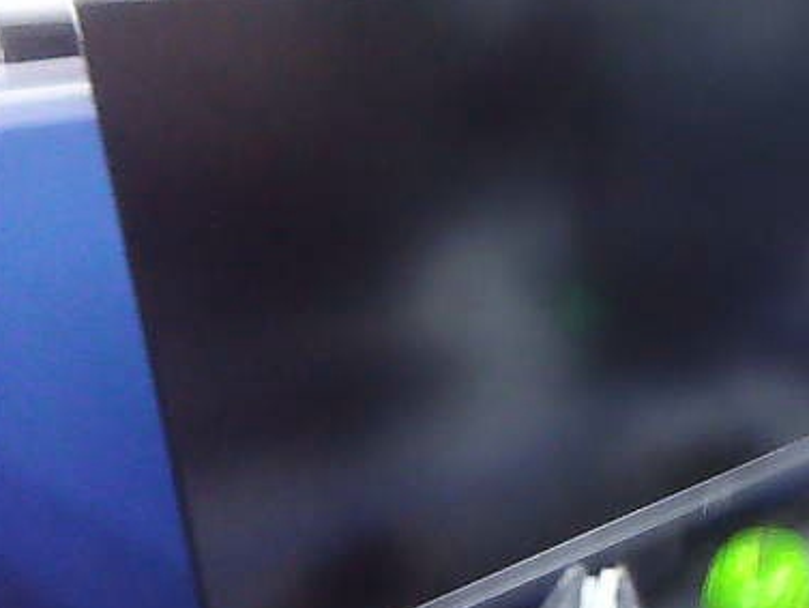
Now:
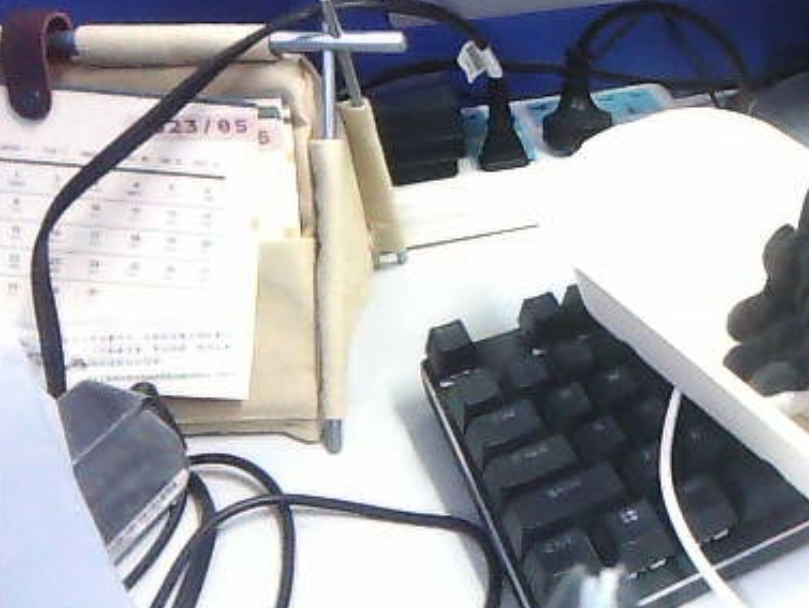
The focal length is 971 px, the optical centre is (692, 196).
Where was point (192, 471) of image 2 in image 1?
out of view
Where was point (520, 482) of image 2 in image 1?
out of view
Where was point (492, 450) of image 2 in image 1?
out of view
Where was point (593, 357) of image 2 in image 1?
out of view
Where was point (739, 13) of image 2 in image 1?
hidden
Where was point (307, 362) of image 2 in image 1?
out of view
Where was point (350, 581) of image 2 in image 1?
out of view
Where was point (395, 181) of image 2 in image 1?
out of view
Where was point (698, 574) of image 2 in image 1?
out of view
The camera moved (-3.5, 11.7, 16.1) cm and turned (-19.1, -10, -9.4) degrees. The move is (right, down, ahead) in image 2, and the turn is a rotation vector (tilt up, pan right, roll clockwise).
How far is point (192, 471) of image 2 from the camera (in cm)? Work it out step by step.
Match in image 1: out of view, so can't triangulate
Depth ≈ 36.1 cm
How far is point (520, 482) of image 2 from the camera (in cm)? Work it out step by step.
Match in image 1: out of view, so can't triangulate
Depth ≈ 32.6 cm
